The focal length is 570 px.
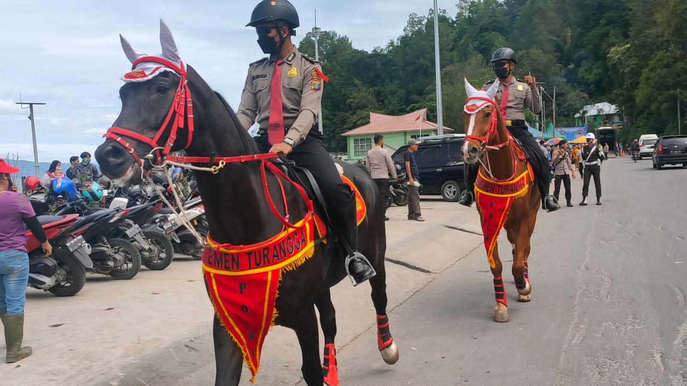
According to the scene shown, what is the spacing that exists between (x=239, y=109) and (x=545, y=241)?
8.57 metres

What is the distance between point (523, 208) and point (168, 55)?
492cm

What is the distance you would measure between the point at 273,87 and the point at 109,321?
11.5 ft

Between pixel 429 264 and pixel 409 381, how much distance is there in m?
4.94

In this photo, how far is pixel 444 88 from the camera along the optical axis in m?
63.9

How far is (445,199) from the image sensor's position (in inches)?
787

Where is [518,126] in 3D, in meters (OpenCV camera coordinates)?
(2.30, -0.87, 7.50)

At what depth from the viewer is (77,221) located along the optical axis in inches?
295

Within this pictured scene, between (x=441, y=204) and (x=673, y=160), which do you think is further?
(x=673, y=160)

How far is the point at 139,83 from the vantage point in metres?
2.72

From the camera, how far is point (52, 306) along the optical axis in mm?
6832

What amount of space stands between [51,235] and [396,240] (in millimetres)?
6072

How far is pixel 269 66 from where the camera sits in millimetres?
4000

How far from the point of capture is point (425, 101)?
78.5 m

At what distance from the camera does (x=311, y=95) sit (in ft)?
12.7

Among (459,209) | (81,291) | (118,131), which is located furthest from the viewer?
(459,209)

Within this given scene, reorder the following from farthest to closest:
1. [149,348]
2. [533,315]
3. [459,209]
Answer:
[459,209], [533,315], [149,348]

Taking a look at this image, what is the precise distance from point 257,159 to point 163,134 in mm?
716

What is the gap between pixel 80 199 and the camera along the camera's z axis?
953cm

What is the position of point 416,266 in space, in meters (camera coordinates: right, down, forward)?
(1.19, 1.20, 9.24)

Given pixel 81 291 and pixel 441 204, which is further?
pixel 441 204

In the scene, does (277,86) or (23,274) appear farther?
(23,274)

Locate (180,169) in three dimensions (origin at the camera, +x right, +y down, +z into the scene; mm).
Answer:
(-2048, -291, 7145)
